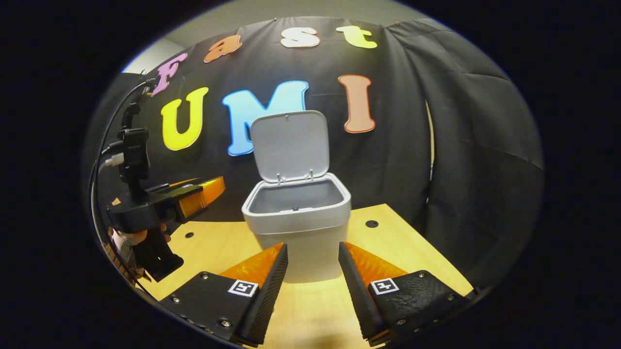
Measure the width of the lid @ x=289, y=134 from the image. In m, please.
0.186 meters

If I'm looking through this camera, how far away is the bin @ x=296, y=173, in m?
0.399 meters

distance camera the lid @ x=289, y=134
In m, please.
0.355 meters

